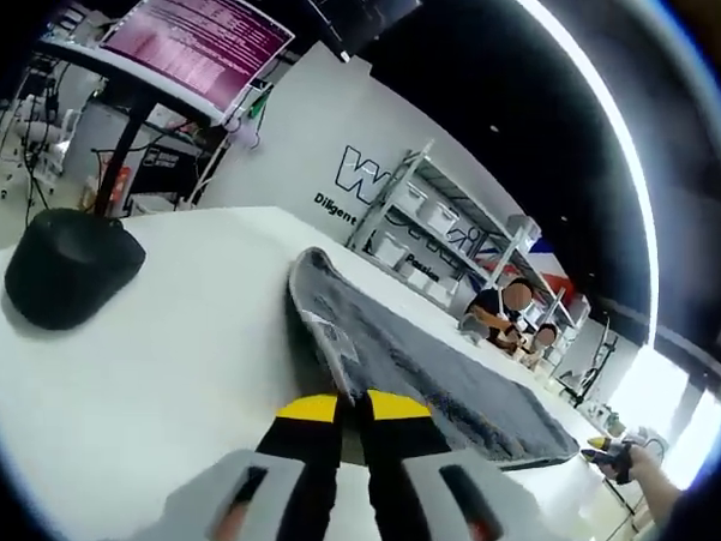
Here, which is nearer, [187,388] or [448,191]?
[187,388]

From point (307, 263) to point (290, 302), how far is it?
0.366ft

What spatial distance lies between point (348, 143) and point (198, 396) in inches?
111.46

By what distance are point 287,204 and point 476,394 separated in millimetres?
2625

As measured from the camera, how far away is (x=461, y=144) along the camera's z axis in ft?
9.02

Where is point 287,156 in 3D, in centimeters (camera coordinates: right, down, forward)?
(-76.2, -119.0, 237.5)

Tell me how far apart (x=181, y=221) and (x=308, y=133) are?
254.5 centimetres

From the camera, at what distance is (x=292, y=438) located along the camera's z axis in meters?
0.07

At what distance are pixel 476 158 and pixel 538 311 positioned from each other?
2.33 meters

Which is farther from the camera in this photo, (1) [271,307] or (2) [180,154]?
(2) [180,154]

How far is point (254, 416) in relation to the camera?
9.7 centimetres

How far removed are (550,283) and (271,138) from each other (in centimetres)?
494.0

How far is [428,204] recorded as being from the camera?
2.35m

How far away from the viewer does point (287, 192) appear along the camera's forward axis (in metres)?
2.53

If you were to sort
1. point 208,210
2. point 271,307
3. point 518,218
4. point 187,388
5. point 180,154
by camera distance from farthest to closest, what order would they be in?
point 518,218
point 180,154
point 208,210
point 271,307
point 187,388

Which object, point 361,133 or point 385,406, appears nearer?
point 385,406

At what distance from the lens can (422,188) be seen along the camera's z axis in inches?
108.14

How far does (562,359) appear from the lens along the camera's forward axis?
3512 mm

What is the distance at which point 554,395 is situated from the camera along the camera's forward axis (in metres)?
1.03

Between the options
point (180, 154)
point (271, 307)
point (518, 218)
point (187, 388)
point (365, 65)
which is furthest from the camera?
point (518, 218)

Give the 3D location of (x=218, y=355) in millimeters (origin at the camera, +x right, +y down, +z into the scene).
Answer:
(-78, 47, 118)

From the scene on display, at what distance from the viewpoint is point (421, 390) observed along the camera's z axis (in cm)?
20.4

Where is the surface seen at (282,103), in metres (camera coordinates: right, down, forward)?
(-0.812, -1.745, 2.135)
